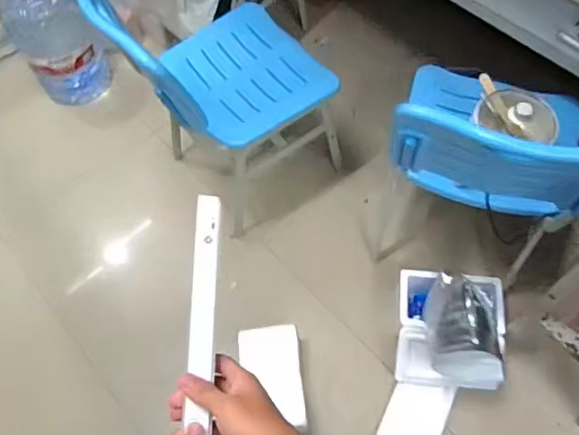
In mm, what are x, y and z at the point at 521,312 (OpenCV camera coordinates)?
(626, 255, 1398)

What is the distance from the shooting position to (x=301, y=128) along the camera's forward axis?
1.538 metres

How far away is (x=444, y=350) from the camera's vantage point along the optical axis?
1.219m

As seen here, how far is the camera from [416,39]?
172.5cm

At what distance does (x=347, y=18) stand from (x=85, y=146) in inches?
43.84

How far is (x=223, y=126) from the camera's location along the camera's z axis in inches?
51.49

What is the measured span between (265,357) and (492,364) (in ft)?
1.763

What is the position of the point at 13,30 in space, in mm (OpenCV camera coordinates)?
(-853, -577, 1603)

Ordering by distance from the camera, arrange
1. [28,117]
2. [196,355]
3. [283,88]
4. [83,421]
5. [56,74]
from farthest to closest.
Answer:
[28,117] > [56,74] > [83,421] > [283,88] > [196,355]

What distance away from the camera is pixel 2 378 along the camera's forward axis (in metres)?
1.483

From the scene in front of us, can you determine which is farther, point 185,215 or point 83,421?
point 185,215

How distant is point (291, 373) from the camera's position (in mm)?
1288

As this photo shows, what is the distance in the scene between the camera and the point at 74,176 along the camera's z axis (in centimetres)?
203.9

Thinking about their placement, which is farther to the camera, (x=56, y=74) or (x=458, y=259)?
(x=56, y=74)

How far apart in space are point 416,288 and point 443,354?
0.221 metres

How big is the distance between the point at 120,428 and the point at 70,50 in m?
1.221

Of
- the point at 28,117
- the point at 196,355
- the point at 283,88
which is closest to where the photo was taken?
the point at 196,355

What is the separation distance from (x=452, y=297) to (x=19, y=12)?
149.7 centimetres

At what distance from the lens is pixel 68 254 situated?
6.806 feet

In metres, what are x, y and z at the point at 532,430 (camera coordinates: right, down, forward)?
(0.616, 0.538, 1.316)

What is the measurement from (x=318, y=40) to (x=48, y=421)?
1609 millimetres

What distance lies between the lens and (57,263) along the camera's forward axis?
81.54 inches
